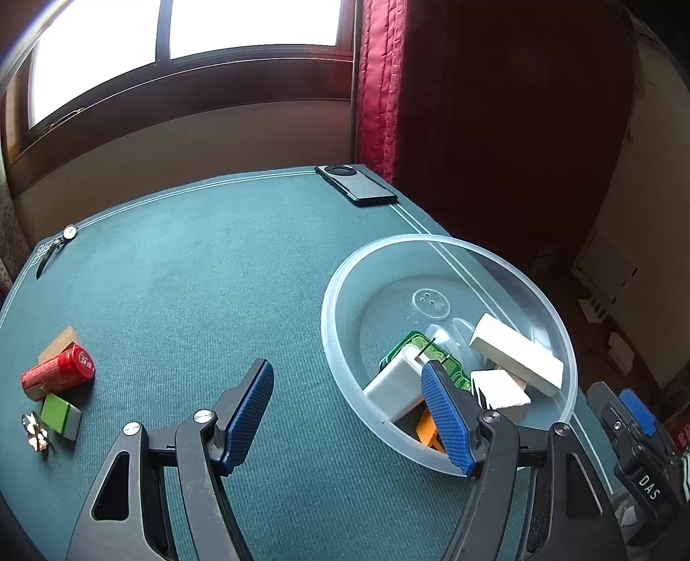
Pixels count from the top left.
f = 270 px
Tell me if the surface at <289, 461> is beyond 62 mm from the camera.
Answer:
yep
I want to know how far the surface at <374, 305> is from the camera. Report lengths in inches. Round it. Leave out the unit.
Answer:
9
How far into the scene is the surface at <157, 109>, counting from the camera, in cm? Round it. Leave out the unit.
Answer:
37
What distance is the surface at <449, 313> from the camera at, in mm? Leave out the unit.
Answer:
231
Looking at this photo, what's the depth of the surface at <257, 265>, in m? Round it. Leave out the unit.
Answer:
0.25
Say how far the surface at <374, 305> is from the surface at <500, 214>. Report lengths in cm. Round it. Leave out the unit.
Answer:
59
